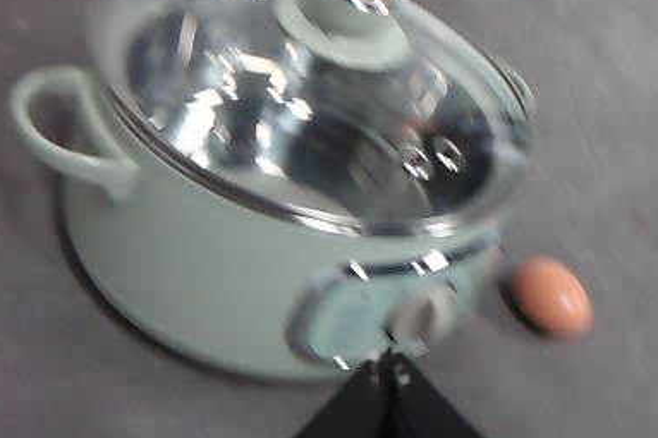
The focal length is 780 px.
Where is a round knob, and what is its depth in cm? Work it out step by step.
Location: (421, 320)
Endpoints: (394, 339), (455, 295)
Span in pixels = √((455 − 394)² + (339 − 295)²) = 75 px
Actual span ≈ 3.7 cm
Depth = focal length × actual span / span in pixels = 780 × 3.7 / 75 = 38.5 cm
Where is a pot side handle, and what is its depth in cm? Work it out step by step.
Location: (112, 170)
Endpoints: (36, 156), (104, 122)
Span in pixels = √((104 − 36)² + (156 − 122)²) = 76 px
Actual span ≈ 3.4 cm
Depth = focal length × actual span / span in pixels = 780 × 3.4 / 76 = 34.9 cm
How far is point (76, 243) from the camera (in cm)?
41.1
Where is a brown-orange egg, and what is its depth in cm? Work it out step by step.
Location: (552, 298)
Endpoints: (520, 266), (584, 330)
Span in pixels = √((584 − 520)² + (330 − 266)²) = 91 px
Actual span ≈ 6.1 cm
Depth = focal length × actual span / span in pixels = 780 × 6.1 / 91 = 52.3 cm
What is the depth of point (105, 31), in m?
0.376
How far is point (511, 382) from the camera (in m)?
0.491
